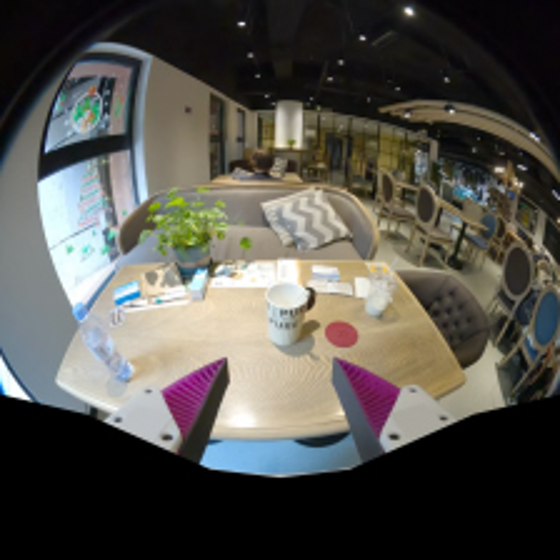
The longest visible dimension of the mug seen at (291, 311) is 13.3 cm.
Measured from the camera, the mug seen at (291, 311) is 43.8 cm away.
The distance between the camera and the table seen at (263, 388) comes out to 41.4 cm.
